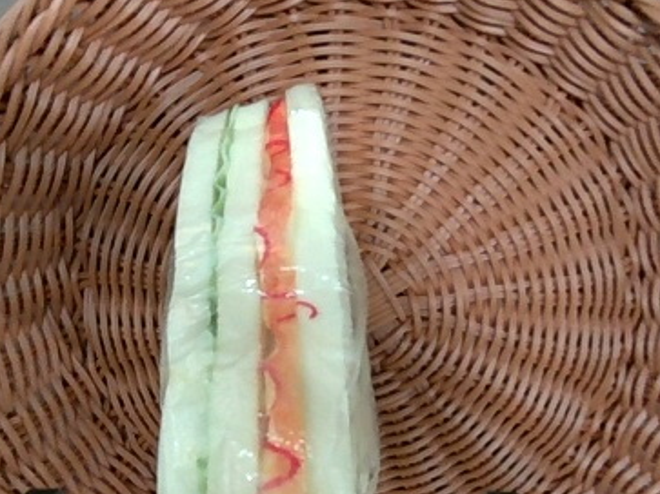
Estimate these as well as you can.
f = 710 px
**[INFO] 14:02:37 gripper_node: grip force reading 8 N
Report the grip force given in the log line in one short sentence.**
The grip force reading is 8 N.

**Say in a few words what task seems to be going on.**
Placing or picking up wrapped food

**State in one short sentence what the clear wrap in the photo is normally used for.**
It is normally used to keep food fresh and held together.

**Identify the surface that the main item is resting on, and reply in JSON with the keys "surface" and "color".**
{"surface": "woven wicker basket", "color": "brown"}

**depth of the spot at pixel <313, 456>
Round it. Reply in plain English.**
Looking through the camera, the spot at pixel <313, 456> is about 17 centimeters away.

